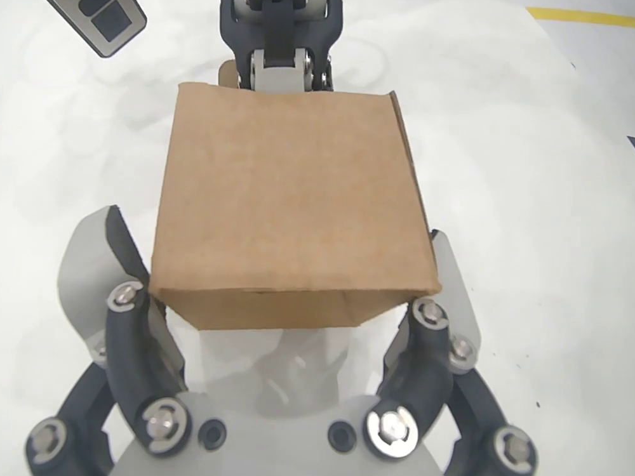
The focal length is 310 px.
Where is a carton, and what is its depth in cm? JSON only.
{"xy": [282, 200], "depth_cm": 9.0}
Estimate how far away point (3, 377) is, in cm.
13.4
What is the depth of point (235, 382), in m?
0.14
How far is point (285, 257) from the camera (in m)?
0.08
